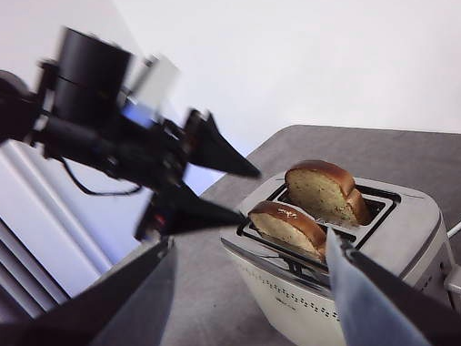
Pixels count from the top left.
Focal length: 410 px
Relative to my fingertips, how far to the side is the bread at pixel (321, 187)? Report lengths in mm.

Right by 77 mm.

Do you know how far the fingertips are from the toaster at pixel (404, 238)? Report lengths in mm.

Roughly 285 mm.

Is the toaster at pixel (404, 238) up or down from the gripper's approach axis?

Down.

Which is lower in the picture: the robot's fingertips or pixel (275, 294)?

Pixel (275, 294).

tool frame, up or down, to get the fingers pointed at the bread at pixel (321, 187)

Down.

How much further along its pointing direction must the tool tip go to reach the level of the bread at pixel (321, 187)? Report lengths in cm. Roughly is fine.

Roughly 31 cm.

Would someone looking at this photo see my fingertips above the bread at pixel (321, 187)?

No.

